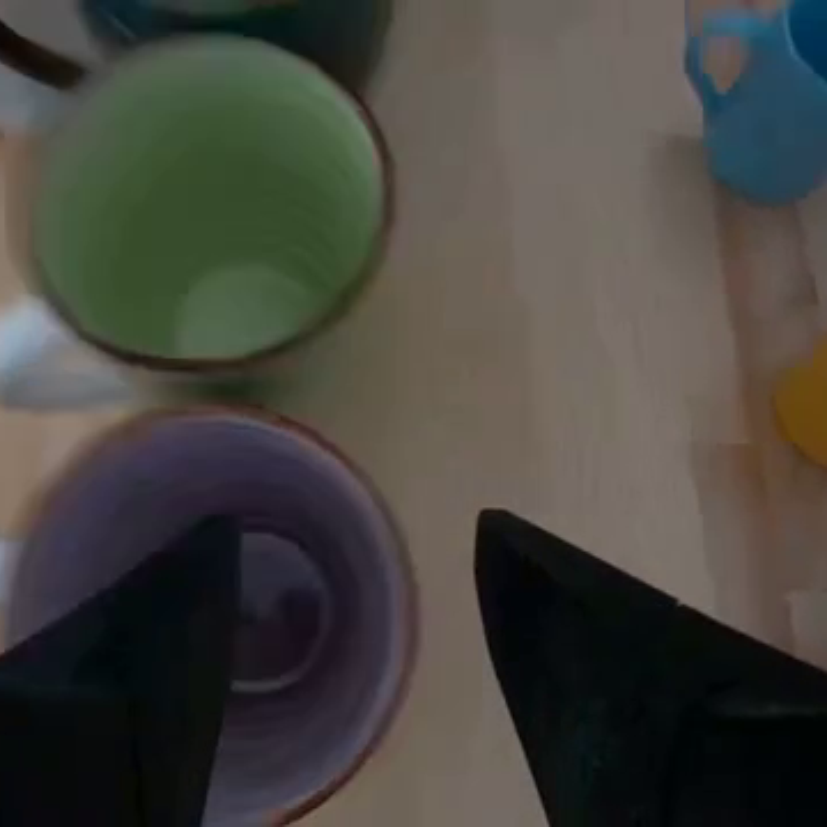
| the green mug observed depth | 23.0 cm |
| TCP lateral offset to the green mug | left by 4.3 cm |
| vertical end effector jog to the green mug in wrist frame | up by 3.7 cm |
